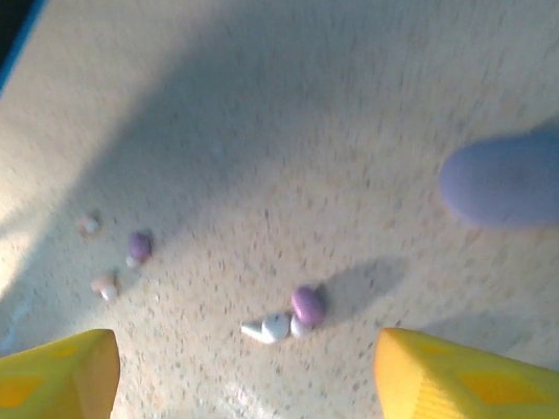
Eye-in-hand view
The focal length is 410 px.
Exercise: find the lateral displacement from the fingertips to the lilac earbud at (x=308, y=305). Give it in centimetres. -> 4 right
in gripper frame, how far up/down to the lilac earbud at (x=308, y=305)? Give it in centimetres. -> 8 down
